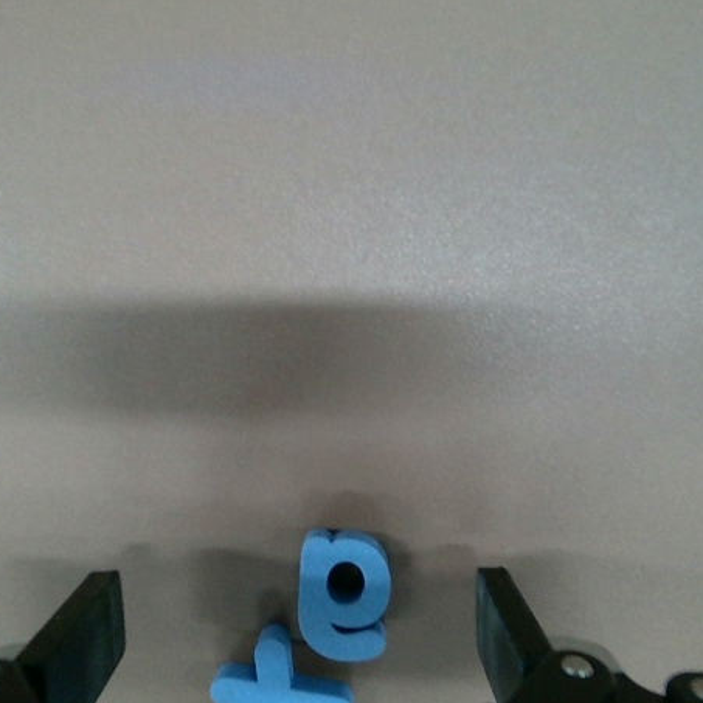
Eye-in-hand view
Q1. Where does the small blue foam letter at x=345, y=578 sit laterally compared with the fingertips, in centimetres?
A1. Right: 1.2 centimetres

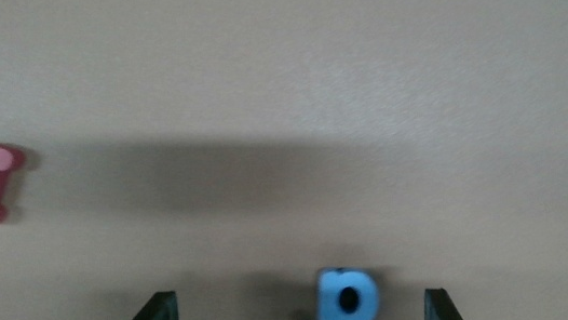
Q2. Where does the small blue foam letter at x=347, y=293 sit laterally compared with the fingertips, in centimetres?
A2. Right: 1.8 centimetres

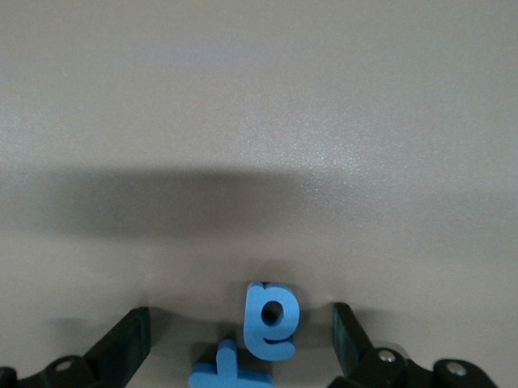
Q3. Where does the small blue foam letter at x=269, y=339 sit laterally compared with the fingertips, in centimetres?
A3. Right: 1.4 centimetres

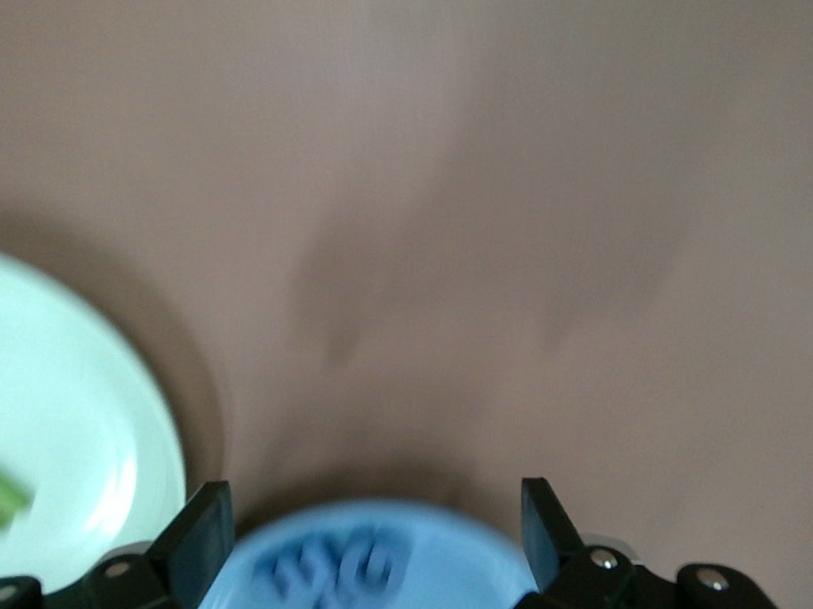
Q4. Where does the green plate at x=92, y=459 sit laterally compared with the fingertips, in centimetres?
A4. Left: 13.5 centimetres

